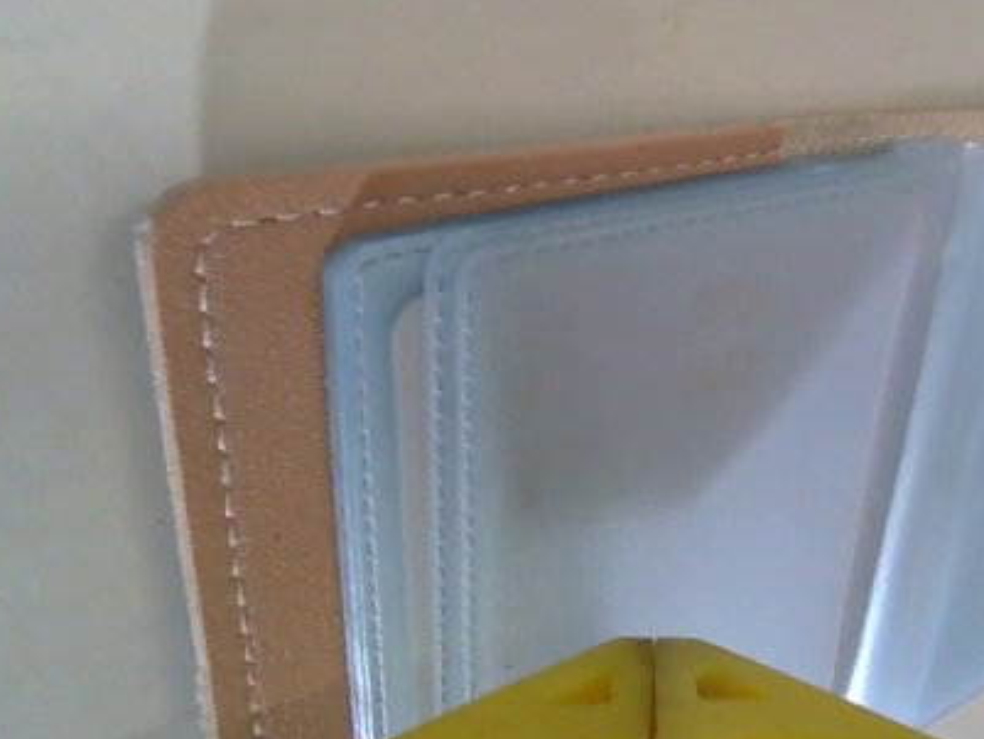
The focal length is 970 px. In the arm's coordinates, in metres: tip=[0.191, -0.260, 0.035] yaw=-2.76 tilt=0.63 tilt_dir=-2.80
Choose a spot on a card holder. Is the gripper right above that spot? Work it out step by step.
Card holder: at (246, 477)
Where the gripper would land: (590, 621)
Error right in the picture ≈ -0.028 m
Error up in the picture ≈ 0.029 m
Picture right, in the arm's axes = (cos(yaw), sin(yaw)) = (cos(-2.76), sin(-2.76)) = (-0.928, -0.372)
Picture up, in the arm's axes = (-sin(yaw), cos(yaw)) = (0.372, -0.928)
Move = error right × picture right + error up × picture up = -0.028 × (-0.928, -0.372) + 0.029 × (0.372, -0.928) = (0.037, -0.016) m
Target = tip + move = (0.191, -0.260) + (0.037, -0.016) = (0.228, -0.276) m
Length of the move = √(0.037² + (-0.016)²) = 0.040 m
Lined up (within 0.02 m)? 0.040 ≥ 0.02, so no
